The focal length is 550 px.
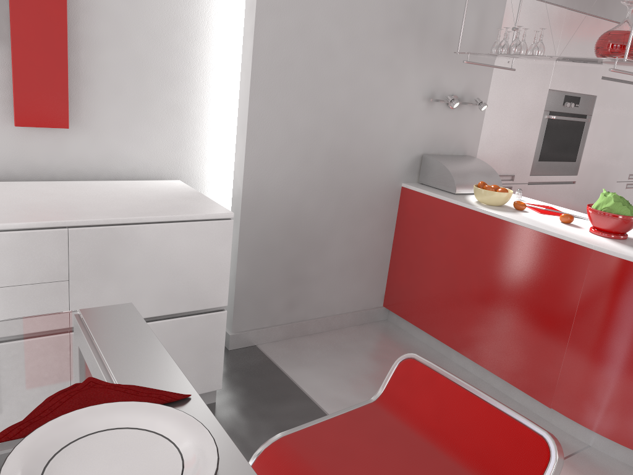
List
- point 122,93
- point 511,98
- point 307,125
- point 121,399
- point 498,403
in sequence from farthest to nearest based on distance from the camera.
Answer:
point 511,98 > point 307,125 > point 122,93 > point 498,403 > point 121,399

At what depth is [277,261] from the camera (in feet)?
9.54

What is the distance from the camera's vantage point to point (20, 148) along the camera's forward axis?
228 centimetres

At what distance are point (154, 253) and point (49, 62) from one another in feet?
3.00

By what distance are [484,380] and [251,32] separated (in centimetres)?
208

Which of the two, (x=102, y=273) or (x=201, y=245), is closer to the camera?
(x=102, y=273)

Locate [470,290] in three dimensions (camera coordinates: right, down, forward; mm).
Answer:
(802, 276, 2861)

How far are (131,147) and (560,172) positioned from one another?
3.10 meters

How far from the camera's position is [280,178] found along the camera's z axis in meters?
2.77

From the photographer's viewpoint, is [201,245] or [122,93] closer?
[201,245]

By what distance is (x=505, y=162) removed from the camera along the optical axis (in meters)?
3.70

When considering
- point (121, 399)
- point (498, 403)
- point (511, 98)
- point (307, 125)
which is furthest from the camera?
point (511, 98)

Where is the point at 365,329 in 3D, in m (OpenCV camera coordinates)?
(0.30, 0.55, 3.31)

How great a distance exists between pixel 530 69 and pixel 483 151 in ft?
2.03

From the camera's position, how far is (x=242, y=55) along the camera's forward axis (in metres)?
2.58

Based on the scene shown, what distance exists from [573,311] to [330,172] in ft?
4.43

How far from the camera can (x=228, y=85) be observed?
2.69 m

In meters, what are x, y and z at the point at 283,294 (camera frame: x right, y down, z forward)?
(-0.18, 0.31, 2.99)

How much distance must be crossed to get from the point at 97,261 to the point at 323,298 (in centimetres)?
152

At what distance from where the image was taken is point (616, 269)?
87.7 inches

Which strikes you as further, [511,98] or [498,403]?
[511,98]

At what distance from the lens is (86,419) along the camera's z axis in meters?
0.64

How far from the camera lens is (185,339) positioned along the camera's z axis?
219 cm
